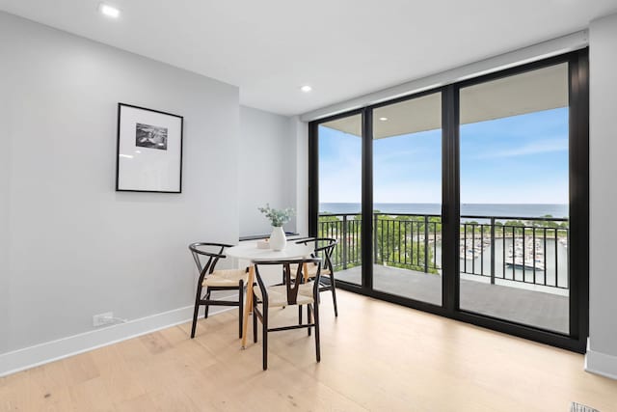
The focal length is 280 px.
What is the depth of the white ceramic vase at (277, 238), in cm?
279.3
